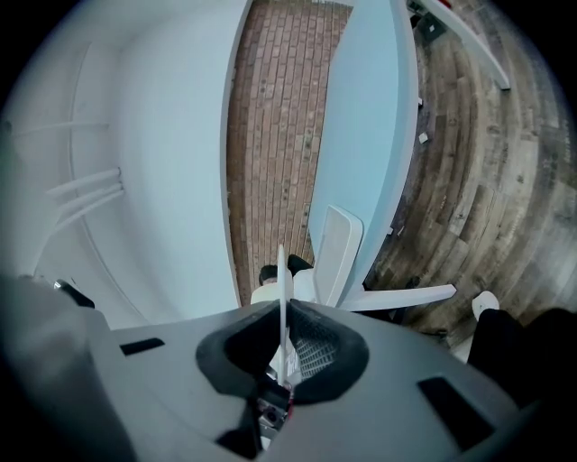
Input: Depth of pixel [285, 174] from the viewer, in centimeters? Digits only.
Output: 95.0
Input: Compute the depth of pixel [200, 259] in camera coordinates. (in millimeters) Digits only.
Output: 1225
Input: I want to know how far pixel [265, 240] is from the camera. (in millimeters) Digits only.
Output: 1230
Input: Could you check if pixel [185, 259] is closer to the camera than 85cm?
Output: No
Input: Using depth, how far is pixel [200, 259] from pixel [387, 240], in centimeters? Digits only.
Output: 181.2
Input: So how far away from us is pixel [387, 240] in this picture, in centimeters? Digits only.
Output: 107.5
